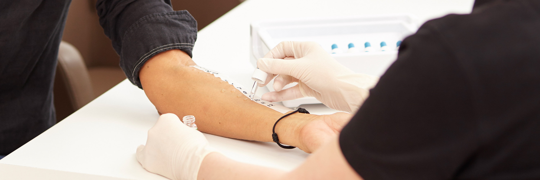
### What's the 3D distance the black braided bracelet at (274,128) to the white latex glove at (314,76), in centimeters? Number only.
9.8

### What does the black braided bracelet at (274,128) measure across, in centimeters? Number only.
5.6

